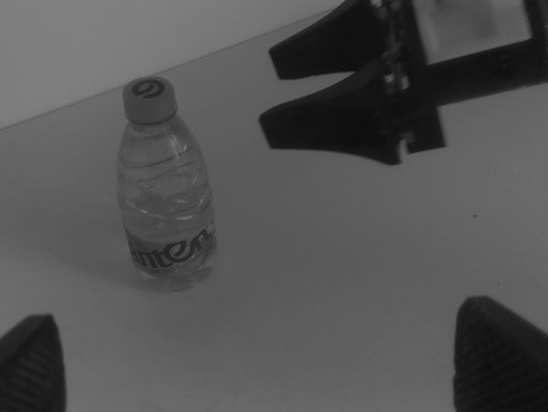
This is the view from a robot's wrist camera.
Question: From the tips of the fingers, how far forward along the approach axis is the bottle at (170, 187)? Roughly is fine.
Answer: 28 centimetres

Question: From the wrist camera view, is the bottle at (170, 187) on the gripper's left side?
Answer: Yes

